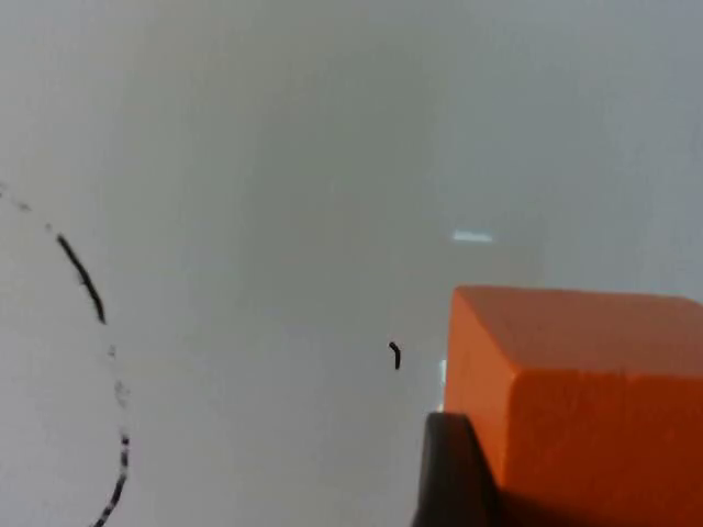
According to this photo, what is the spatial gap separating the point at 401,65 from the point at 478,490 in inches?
5.97

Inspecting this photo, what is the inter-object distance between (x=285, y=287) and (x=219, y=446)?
5.9cm

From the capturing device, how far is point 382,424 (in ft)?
0.737

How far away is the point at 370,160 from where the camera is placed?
211mm

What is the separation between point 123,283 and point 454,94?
4.76 inches

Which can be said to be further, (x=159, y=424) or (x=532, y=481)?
(x=159, y=424)

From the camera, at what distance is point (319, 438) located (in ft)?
0.740

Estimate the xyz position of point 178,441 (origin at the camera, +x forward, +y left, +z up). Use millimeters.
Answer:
(226, 58, -54)

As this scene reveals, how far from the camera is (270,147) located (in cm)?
21.1

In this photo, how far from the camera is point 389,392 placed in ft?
0.731

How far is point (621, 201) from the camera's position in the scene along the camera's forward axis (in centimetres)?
21.2

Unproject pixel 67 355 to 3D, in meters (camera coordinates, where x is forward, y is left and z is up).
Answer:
(0.222, 0.093, -0.024)

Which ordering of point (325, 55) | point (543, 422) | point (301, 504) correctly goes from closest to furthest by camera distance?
point (543, 422) → point (325, 55) → point (301, 504)

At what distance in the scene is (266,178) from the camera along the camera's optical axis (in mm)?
212

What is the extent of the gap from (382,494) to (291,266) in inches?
3.31

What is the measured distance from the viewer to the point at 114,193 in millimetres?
214

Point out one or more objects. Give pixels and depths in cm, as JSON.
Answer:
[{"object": "orange cube", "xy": [582, 384], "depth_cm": 9.2}]
